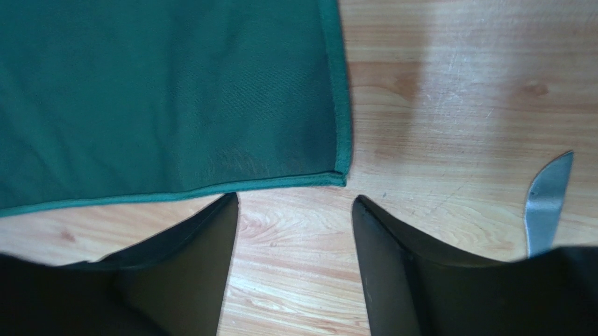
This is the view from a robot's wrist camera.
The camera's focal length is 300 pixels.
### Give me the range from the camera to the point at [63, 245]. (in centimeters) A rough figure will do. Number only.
30

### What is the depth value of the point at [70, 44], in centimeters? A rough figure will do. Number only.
18

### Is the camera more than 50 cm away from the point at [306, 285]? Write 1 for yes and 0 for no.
0

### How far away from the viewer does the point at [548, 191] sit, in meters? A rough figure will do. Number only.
0.15

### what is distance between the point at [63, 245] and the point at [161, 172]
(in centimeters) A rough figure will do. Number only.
17

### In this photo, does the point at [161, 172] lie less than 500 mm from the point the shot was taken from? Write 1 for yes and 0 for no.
1

